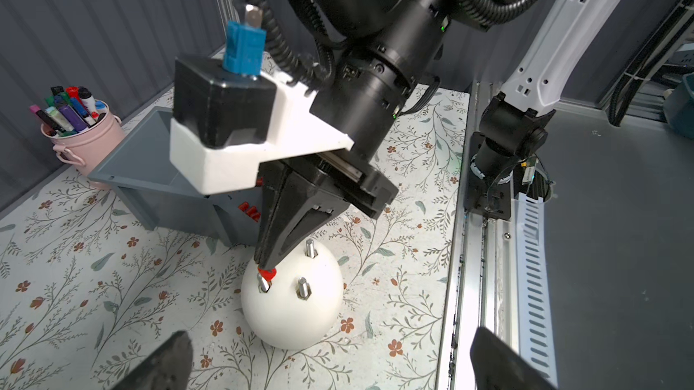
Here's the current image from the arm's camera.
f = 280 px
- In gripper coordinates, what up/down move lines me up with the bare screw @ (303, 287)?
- down 4.5 inches
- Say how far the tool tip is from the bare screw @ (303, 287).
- 7.1 inches
